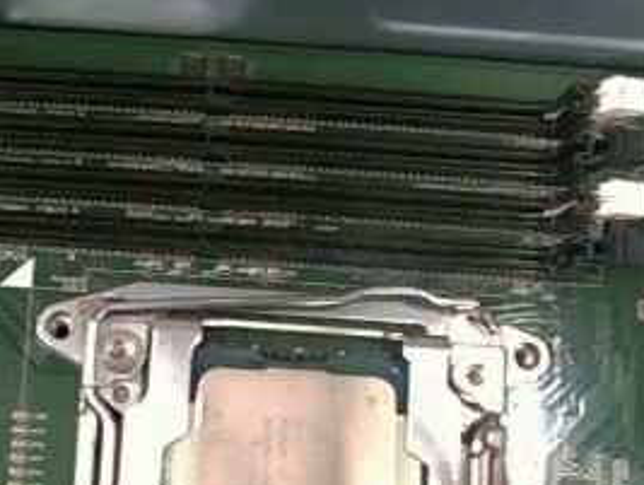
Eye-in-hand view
[INFO] the spot at pixel x=389, y=295 to the cpu cover at x=109, y=474 dist: 2.6 inches
[INFO] the spot at pixel x=594, y=478 observed depth: 7.8 inches
[INFO] distance between the spot at pixel x=621, y=201 and the spot at pixel x=391, y=249: 1.7 inches
[INFO] the spot at pixel x=360, y=22 camera range: 8.0 inches
[INFO] the cpu cover at x=109, y=474 depth (from camera): 6.9 inches
[INFO] the spot at pixel x=389, y=295 z-depth: 7.8 inches
